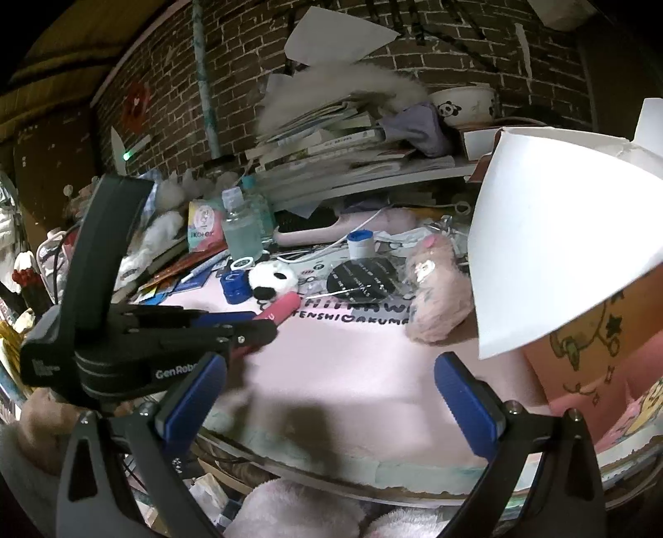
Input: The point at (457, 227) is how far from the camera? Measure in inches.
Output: Looks like 11.8 in.
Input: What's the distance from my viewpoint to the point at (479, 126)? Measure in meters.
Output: It's roughly 0.271 m from the lens.
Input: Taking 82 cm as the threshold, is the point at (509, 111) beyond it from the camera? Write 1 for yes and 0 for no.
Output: 0
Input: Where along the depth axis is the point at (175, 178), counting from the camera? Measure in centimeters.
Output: Its depth is about 77.2 cm.
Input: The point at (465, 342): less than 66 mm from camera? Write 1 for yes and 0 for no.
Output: 0
